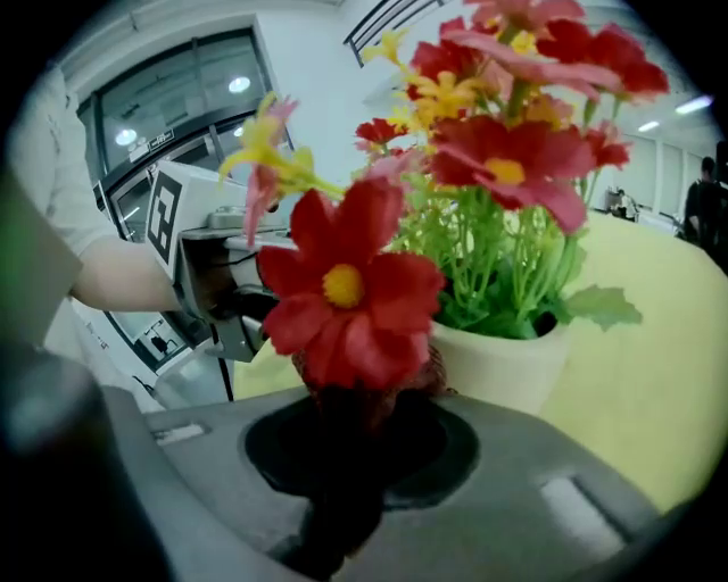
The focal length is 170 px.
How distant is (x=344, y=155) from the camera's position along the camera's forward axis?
79.25 inches

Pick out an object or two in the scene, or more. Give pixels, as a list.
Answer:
- dark red-brown cloth [374, 408]
- flower pot [501, 365]

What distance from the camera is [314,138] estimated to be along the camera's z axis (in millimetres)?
1727

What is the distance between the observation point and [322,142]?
5.911ft
